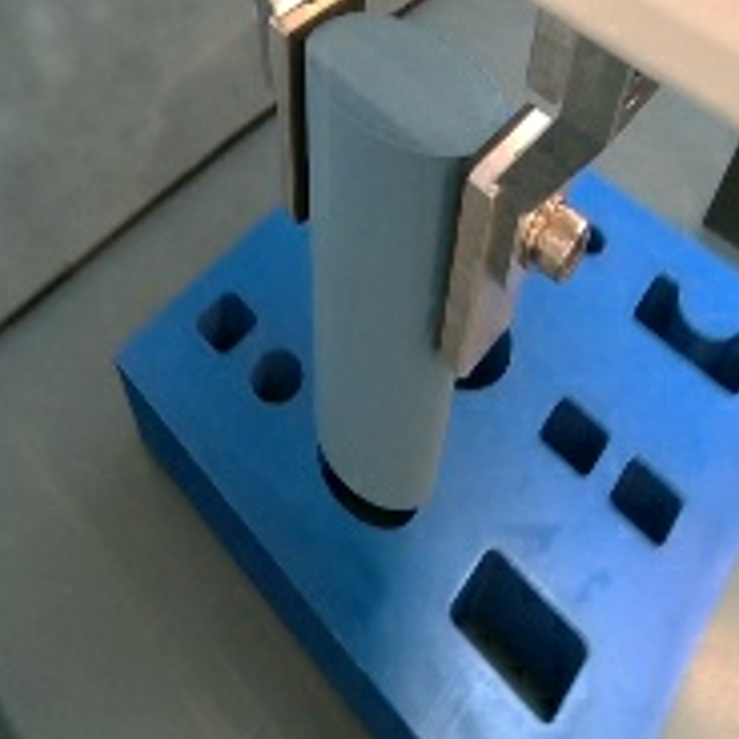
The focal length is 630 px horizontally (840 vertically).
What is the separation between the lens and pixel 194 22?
38.8 cm

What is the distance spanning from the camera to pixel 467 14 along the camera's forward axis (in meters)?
0.497

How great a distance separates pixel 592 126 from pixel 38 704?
0.843 feet

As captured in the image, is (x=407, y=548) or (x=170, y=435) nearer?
(x=407, y=548)

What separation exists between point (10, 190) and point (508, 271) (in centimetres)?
30.8

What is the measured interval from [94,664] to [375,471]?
0.515ft

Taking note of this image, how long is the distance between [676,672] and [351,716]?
0.120 m

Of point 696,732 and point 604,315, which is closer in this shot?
point 696,732

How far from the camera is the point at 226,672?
0.838 feet

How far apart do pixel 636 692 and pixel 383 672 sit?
8.5 cm

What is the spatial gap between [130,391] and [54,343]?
91mm

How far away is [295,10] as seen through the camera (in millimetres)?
132

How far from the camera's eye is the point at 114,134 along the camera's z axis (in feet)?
1.191

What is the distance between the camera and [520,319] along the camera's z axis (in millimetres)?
286

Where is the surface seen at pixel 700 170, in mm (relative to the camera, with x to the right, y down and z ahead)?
(218, -98, 419)

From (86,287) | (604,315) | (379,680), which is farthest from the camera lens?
(86,287)

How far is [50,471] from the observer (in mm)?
296

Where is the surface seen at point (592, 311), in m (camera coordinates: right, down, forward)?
(0.102, -0.020, 0.291)

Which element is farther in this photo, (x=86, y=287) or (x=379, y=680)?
(x=86, y=287)

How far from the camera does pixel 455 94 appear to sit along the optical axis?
12.6 centimetres

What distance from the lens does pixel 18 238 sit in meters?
0.334

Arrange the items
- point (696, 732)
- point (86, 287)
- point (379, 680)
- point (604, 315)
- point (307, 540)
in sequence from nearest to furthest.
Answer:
1. point (379, 680)
2. point (307, 540)
3. point (696, 732)
4. point (604, 315)
5. point (86, 287)

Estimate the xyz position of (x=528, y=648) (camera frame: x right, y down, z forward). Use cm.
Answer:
(6.3, 8.3, 25.0)
